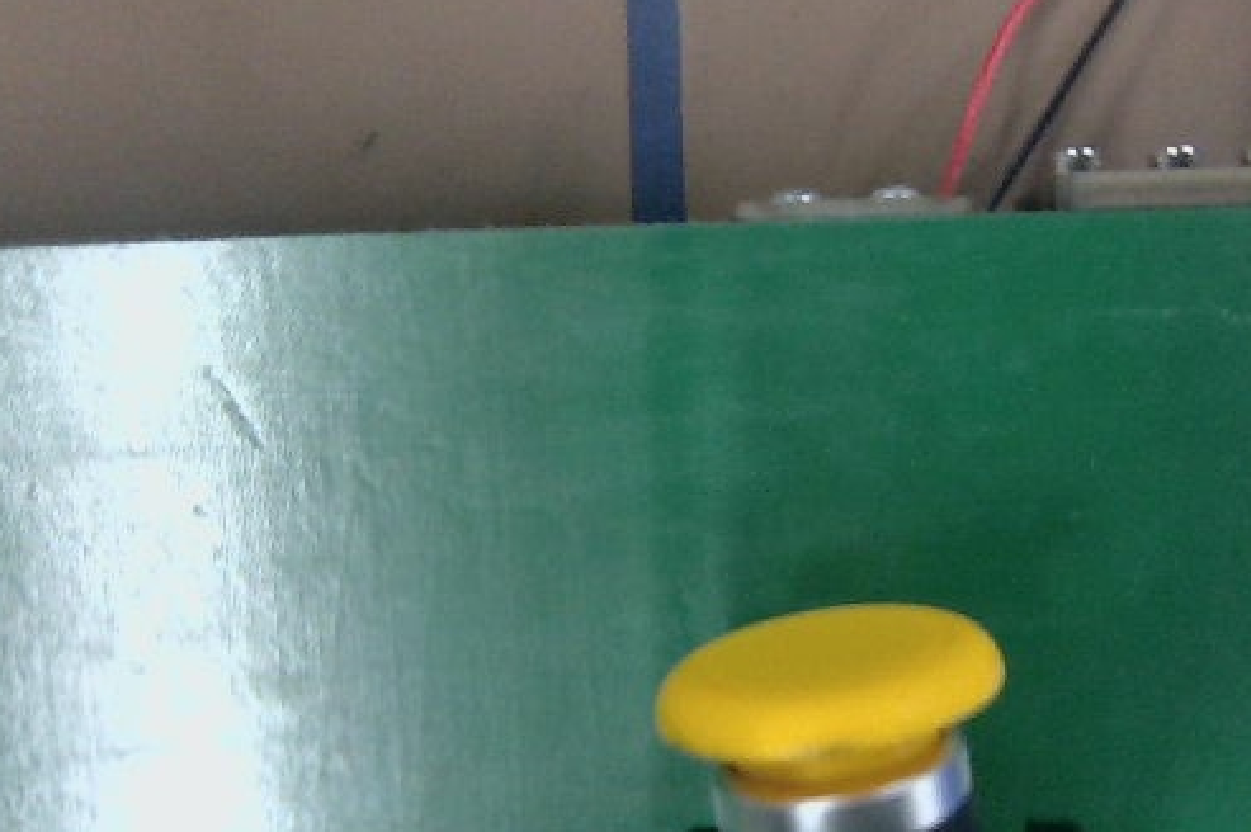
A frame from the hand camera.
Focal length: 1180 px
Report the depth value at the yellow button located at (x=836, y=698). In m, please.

0.136 meters

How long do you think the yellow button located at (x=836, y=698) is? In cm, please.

4.3 centimeters

